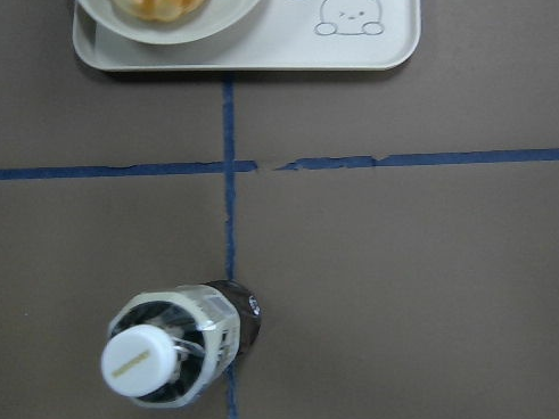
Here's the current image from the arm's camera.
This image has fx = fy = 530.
Q: Tell me the distance from the viewpoint to pixel 179,75. Measure in centimeters. No need to be exact.
A: The depth is 48 centimeters.
Q: Tell me how far into the scene pixel 146,89 sits, measured from the camera. Measure in centimeters. No need to be exact.
A: 48 centimeters or so.
Q: Tell me how far into the scene pixel 64,52 sits, measured from the camera. Measure in centimeters. No need to be exact.
A: About 49 centimeters.
Q: Measure the straight-line distance from pixel 114,65 to pixel 179,75. Measure in centimeters. No need to be exact.
A: It's about 6 centimeters.
Q: What's the spatial distance between pixel 251,169 and pixel 146,89? Measure in centimeters. No need to be exact.
A: Somewhere around 12 centimeters.
Q: Estimate the distance between the camera and pixel 251,169. Measure in centimeters. No need to be exact.
A: I'd say 46 centimeters.
Q: What is the depth value of pixel 370,338? Measure in centimeters. No need to be exact.
A: Pixel 370,338 sits about 44 centimeters away.
